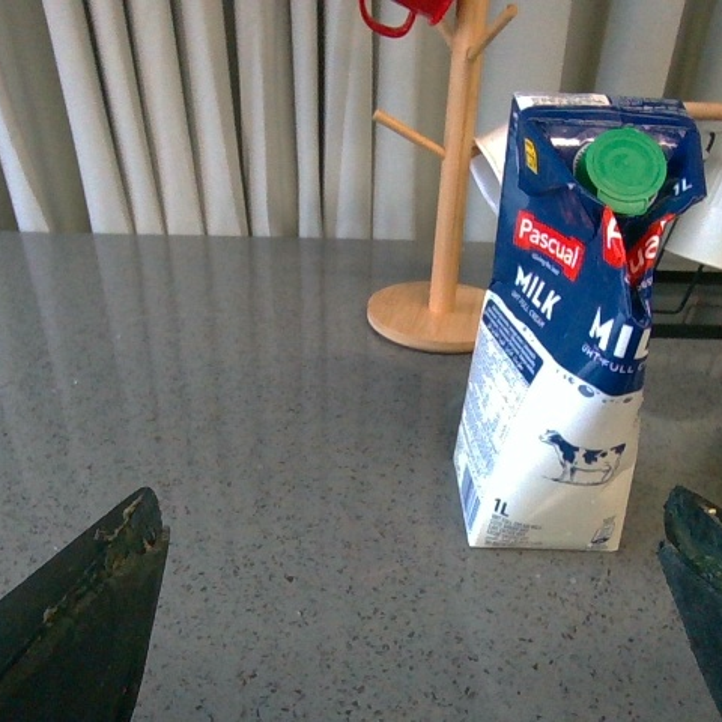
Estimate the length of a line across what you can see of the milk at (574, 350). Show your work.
Physical size ≈ 20.1 cm
Opposite edges: (542, 547), (616, 98)
Apparent size = √((616 − 542)² + (547 − 98)²) = 455 px
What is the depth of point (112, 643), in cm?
8.1
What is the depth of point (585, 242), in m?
0.22
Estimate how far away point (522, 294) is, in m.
0.27
